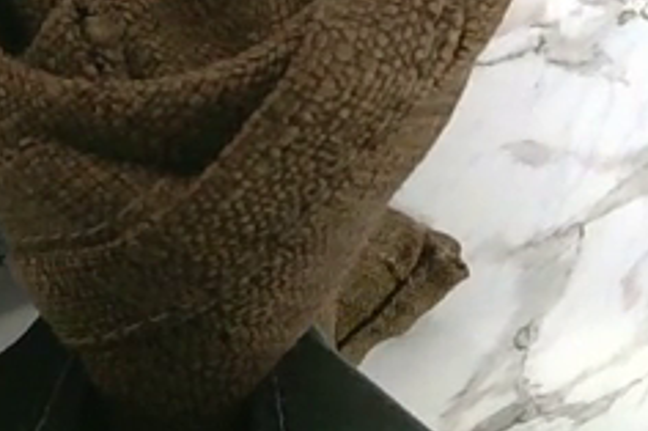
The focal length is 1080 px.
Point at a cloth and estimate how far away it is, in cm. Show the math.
Pixel: (215, 4)
Edge pixels: (18, 273), (463, 86)
Size in the image = √((463 - 18)² + (273 - 86)²) = 483 px
Actual size ≈ 4.5 cm
Distance from the camera = focal length · actual size / size in the image = 1080 · 4.5 / 483 = 10.1 cm
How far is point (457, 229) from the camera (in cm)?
21.4
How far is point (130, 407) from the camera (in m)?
0.104
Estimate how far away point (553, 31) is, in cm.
18.9
